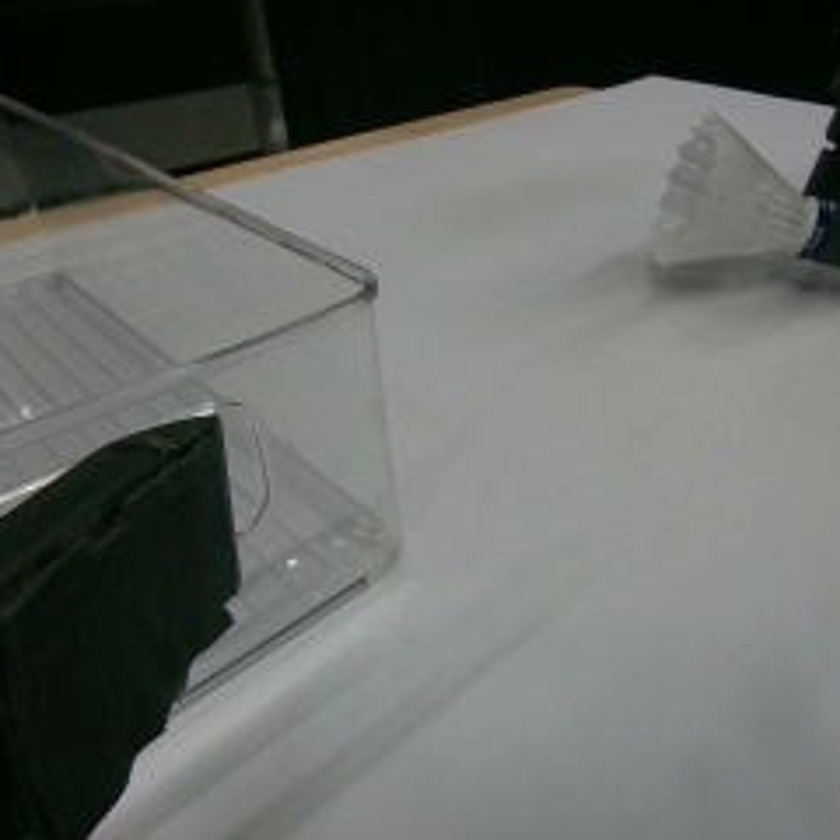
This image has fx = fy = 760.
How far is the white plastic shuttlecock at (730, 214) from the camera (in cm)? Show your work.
Physical size ≈ 5.0 cm
Edge pixels: (690, 262), (772, 167)
Size in the image = √((772 − 690)² + (262 − 167)²) = 125 px
Depth = focal length × physical size ÷ size in the image = 760 × 5.0 ÷ 125 = 30.4 cm
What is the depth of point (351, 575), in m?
0.187
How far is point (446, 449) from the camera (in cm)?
24.1
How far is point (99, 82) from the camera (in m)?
1.617
